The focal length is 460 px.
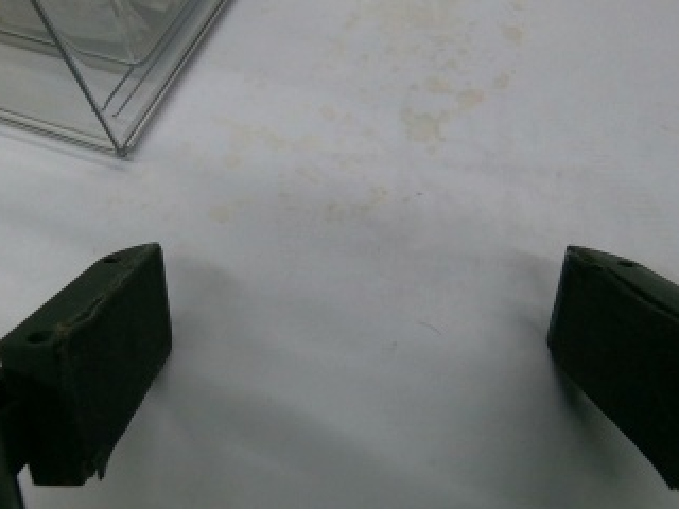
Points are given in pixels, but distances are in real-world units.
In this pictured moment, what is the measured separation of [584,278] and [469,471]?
1.72 inches

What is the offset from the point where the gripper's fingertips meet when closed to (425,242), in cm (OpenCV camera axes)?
(1.7, -0.9, 0.2)

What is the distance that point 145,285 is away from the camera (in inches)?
3.12

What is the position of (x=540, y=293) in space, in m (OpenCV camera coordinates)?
(0.047, 0.009, 0.110)

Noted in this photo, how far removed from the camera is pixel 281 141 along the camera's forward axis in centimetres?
12.6

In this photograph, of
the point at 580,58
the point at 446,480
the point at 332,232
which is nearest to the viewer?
the point at 446,480

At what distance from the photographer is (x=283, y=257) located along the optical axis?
0.111m

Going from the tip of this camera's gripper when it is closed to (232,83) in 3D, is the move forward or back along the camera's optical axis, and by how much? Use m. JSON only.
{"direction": "forward", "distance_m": 0.021}

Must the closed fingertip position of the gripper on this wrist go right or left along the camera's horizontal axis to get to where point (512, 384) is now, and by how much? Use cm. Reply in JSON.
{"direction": "right", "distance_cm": 3.3}

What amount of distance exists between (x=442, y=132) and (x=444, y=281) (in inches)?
1.77

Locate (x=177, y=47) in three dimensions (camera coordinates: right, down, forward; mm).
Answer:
(-50, -63, 138)

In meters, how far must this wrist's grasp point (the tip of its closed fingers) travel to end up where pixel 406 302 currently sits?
0.013

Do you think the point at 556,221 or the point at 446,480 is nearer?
the point at 446,480

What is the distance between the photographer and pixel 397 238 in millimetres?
114

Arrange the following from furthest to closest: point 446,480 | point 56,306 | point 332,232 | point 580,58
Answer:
point 580,58
point 332,232
point 446,480
point 56,306

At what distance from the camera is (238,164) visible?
0.399ft

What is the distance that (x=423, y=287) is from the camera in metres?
0.109

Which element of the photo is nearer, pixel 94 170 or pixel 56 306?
pixel 56 306

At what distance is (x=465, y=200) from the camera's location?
12.0 cm

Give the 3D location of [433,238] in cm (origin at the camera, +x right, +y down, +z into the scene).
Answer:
(2.3, -0.4, 11.5)

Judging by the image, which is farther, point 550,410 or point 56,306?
point 550,410

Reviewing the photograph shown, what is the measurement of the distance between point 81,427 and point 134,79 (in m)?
0.106

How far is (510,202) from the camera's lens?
12.1 centimetres

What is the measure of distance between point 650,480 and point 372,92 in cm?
11.3

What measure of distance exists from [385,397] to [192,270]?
0.173 ft

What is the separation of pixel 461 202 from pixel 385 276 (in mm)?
29

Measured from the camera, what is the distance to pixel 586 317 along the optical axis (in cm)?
8.2
